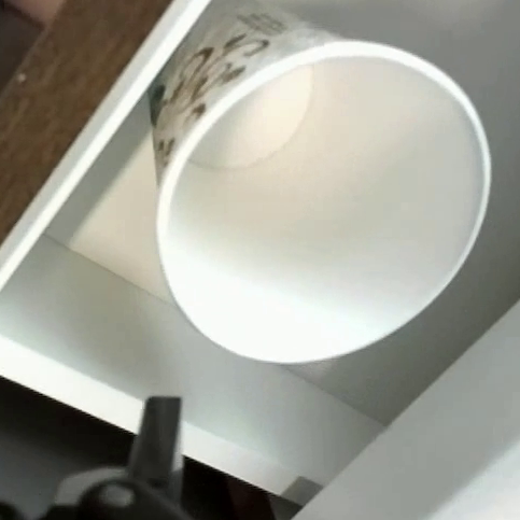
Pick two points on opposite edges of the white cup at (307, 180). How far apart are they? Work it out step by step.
Real size ≈ 8.8 cm
Edge pixels: (249, 356), (355, 41)
Apparent size = √((355 - 249)² + (356 - 41)²) = 332 px
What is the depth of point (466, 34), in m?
0.299
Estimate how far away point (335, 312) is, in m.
0.242
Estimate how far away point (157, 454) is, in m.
0.134
